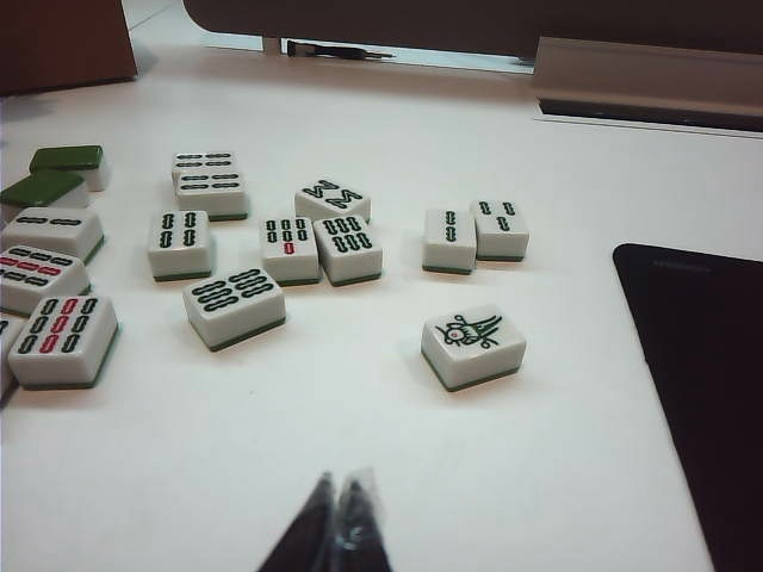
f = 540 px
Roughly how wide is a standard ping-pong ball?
A standard ping-pong ball is 40 millimetres in diameter.
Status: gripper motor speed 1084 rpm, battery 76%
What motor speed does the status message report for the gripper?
The gripper motor speed is reported as 1084 rpm.
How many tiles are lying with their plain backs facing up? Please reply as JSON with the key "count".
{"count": 2}
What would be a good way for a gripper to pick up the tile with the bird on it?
Close the jaws gently on two opposite sides of the tile and lift it straight up.
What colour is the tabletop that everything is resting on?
White
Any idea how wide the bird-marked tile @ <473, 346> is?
Roughly 2 inches.
